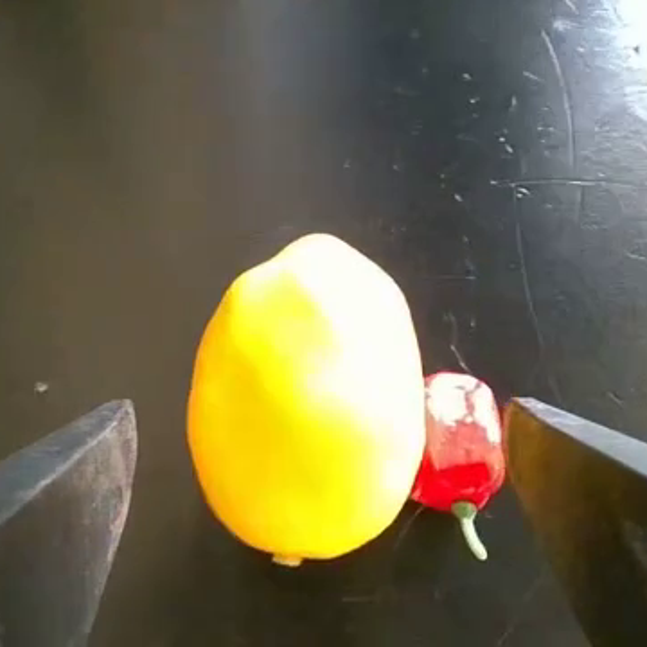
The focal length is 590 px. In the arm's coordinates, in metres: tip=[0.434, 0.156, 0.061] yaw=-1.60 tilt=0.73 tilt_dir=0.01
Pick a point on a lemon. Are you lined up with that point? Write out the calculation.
Lemon: pixel (306, 399)
Going straight down, the gripper lands at: (327, 438)
Error right in the picture ≈ -0.004 m
Error up in the picture ≈ 0.008 m
Picture right, in the arm's axes = (cos(yaw), sin(yaw)) = (cos(-1.60), sin(-1.60)) = (-0.029, -1.000)
Picture up, in the arm's axes = (-sin(yaw), cos(yaw)) = (1.000, -0.029)
Move = error right · picture right + error up · picture up = -0.004 · (-0.029, -1.000) + 0.008 · (1.000, -0.029) = (0.008, 0.004) m
Target = tip + move = (0.434, 0.156) + (0.008, 0.004) = (0.442, 0.160) m
Length of the move = √(0.008² + 0.004²) = 0.009 m
Lined up (within 0.02 m)? 0.009 < 0.02, so yes
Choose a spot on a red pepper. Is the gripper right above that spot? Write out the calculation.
Red pepper: pixel (459, 443)
Going straight down, the gripper lands at: (327, 438)
Error right in the picture ≈ 0.035 m
Error up in the picture ≈ 0.004 m
Picture right, in the arm's axes = (cos(yaw), sin(yaw)) = (cos(-1.60), sin(-1.60)) = (-0.029, -1.000)
Picture up, in the arm's axes = (-sin(yaw), cos(yaw)) = (1.000, -0.029)
Move = error right · picture right + error up · picture up = 0.035 · (-0.029, -1.000) + 0.004 · (1.000, -0.029) = (0.003, -0.035) m
Target = tip + move = (0.434, 0.156) + (0.003, -0.035) = (0.437, 0.121) m
Length of the move = √(0.003² + (-0.035)²) = 0.035 m
Lined up (within 0.02 m)? 0.035 ≥ 0.02, so no
